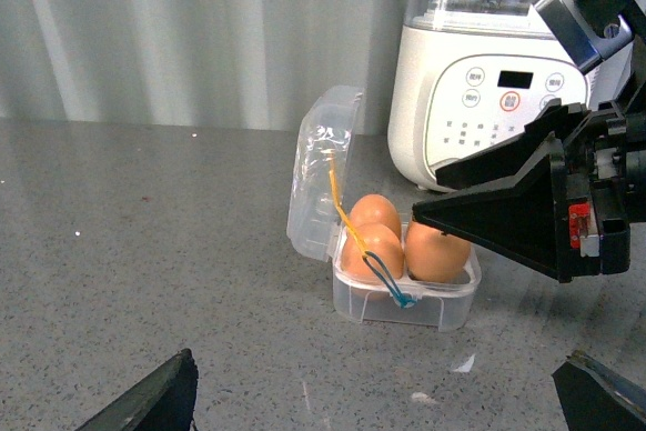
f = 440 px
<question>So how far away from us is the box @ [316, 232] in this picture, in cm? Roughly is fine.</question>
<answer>Around 29 centimeters.</answer>
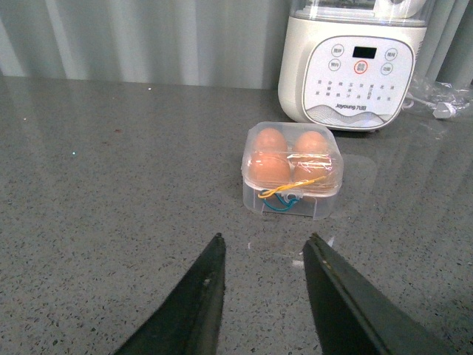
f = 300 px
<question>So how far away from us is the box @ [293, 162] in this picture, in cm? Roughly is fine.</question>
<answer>Around 29 centimeters.</answer>
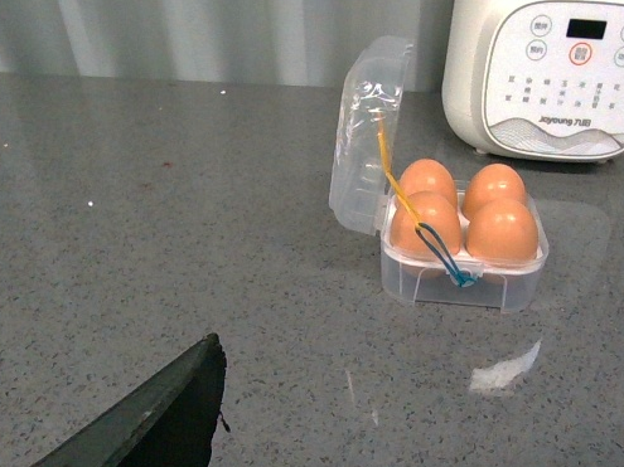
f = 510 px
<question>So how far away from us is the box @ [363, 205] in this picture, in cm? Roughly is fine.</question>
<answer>Around 29 centimeters.</answer>
